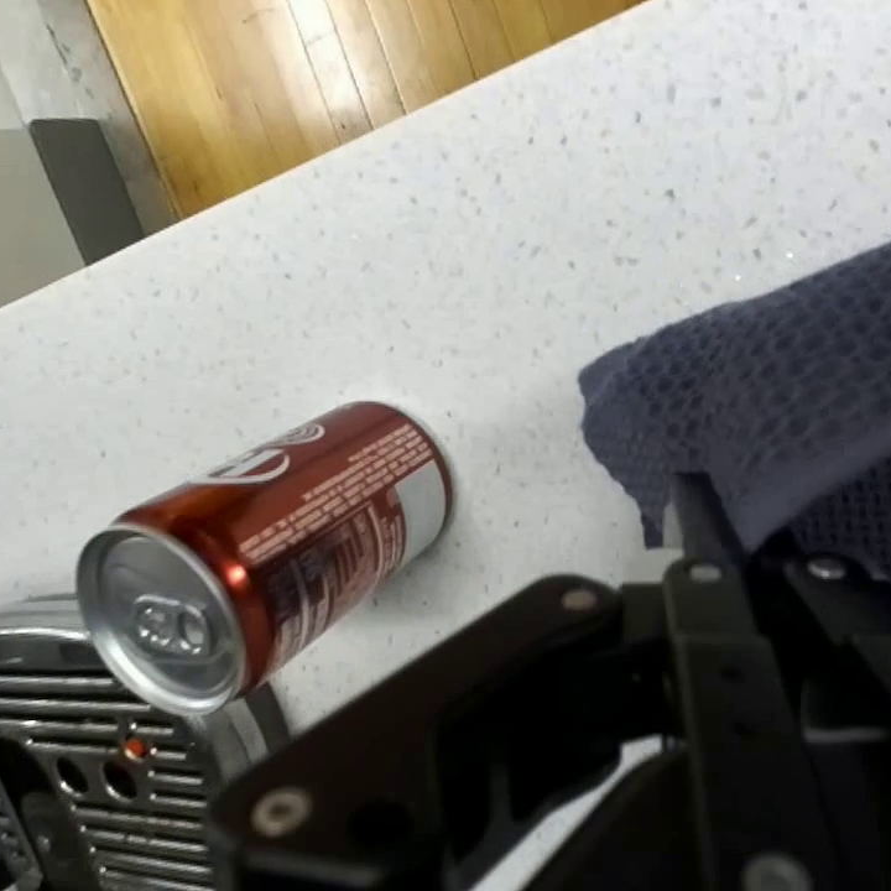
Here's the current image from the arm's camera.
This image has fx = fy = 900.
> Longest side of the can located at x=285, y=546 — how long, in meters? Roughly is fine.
Looks like 0.11 meters.
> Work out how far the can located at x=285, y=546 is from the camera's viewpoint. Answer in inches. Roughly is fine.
9 inches, roughly.
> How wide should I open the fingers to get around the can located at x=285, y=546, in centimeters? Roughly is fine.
About 5 centimeters.
